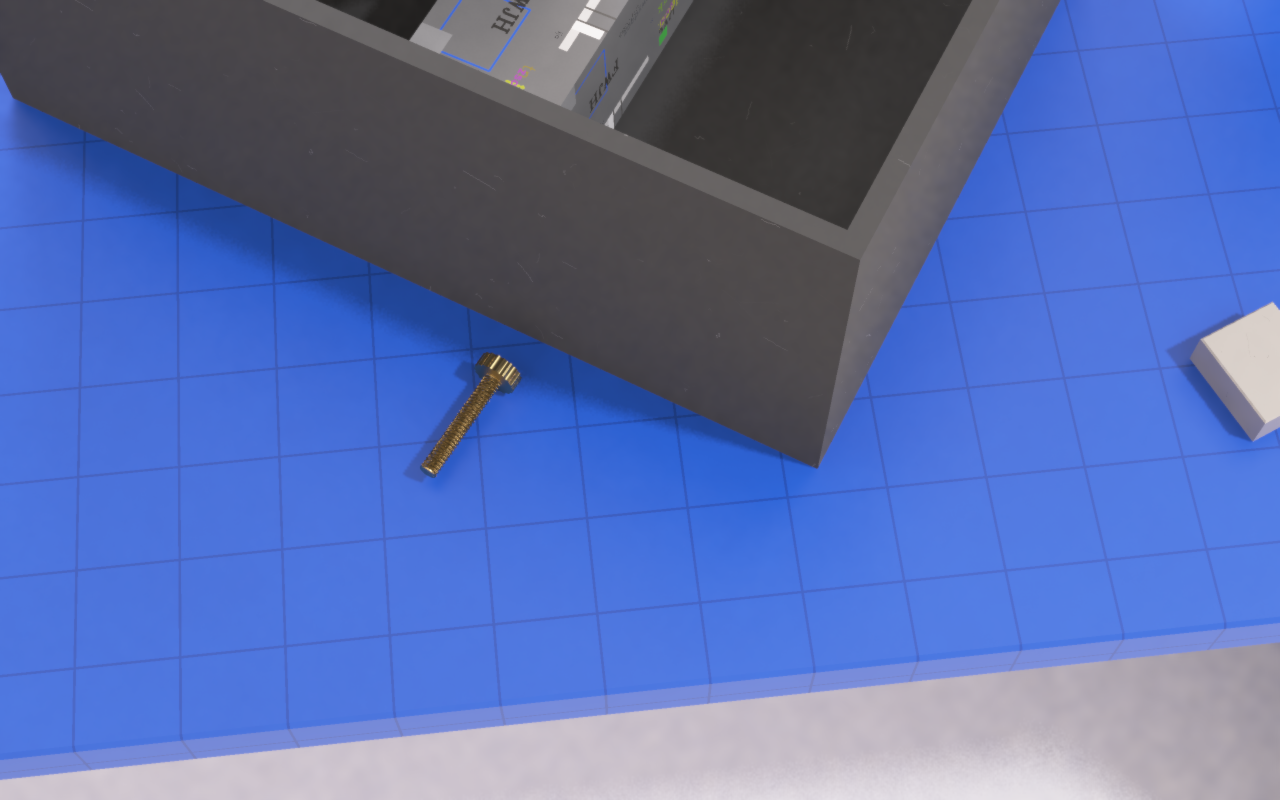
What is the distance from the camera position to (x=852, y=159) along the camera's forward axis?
0.849 meters

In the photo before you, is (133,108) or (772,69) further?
(772,69)

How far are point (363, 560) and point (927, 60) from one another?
34.1 centimetres

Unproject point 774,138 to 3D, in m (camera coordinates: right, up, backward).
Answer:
(0.060, 0.116, -0.854)

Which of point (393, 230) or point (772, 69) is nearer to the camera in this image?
point (393, 230)

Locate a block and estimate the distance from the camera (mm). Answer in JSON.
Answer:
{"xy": [1246, 369], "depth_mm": 786}

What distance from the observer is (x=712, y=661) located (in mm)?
751

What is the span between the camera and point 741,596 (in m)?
0.763

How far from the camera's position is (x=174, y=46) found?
74.5 centimetres

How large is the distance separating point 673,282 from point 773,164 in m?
0.157

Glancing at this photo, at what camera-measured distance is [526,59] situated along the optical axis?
31.03 inches

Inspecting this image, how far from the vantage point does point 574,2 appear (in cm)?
80.1

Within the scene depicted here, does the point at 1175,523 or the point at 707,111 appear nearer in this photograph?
the point at 1175,523

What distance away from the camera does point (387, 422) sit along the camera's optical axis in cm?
79.6

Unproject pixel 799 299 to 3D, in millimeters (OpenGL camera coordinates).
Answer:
(56, 35, -676)

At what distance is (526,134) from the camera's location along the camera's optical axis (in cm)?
67.1

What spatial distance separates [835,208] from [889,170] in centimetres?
18.9

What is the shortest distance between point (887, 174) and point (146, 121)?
341mm
